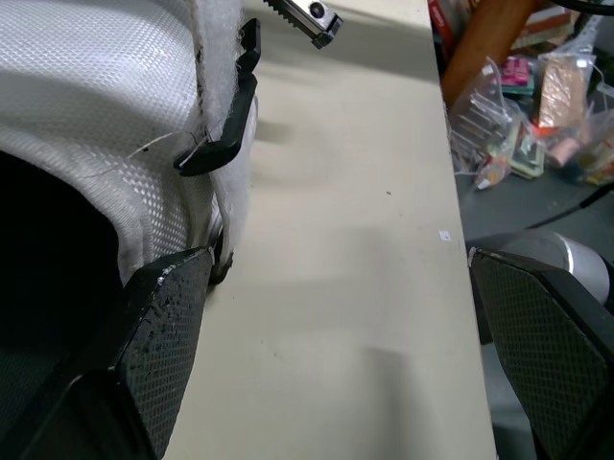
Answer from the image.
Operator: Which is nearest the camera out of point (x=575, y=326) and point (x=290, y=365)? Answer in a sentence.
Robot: Comparing how far point (x=575, y=326) and point (x=290, y=365) are from the camera, the nearer is point (x=575, y=326).
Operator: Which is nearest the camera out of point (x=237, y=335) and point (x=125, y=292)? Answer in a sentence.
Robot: Comparing how far point (x=237, y=335) and point (x=125, y=292) are from the camera, the nearer is point (x=125, y=292).
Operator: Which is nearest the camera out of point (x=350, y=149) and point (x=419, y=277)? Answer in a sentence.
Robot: Comparing how far point (x=350, y=149) and point (x=419, y=277) are from the camera, the nearer is point (x=419, y=277).
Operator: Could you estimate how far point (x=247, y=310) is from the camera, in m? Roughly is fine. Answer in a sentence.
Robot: Along the camera's viewing axis, point (x=247, y=310) is 0.13 meters out.
